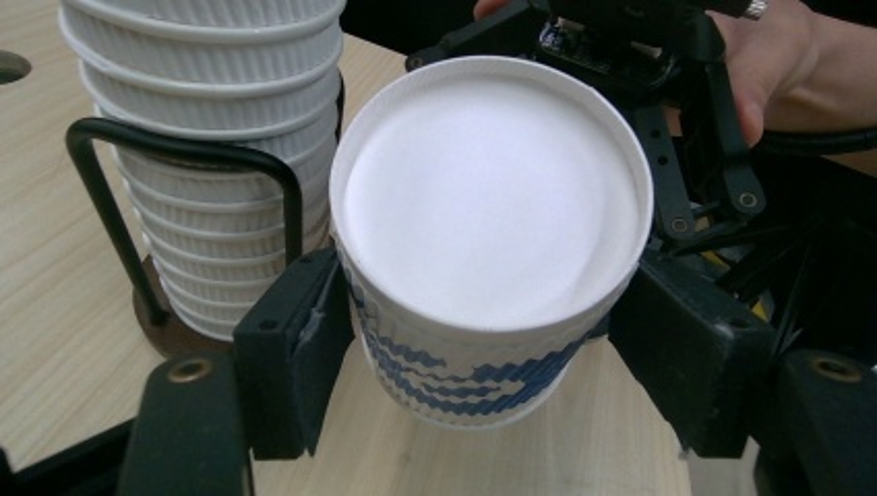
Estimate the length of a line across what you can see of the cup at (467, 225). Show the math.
Real size ≈ 5.4 cm
Edges: (343, 138), (600, 319)
Size in the image = √((600 − 343)² + (319 − 138)²) = 314 px
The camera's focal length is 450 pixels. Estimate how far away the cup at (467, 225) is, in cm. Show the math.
Depth = focal length × real size ÷ size in the image = 450 × 5.4 ÷ 314 = 7.7 cm
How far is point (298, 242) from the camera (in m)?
0.167
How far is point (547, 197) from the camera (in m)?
0.078
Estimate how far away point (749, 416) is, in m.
0.069
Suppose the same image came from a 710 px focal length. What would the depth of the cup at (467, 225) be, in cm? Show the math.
Depth = focal length × real size ÷ size in the image = 710 × 5.4 ÷ 314 = 12.2 cm
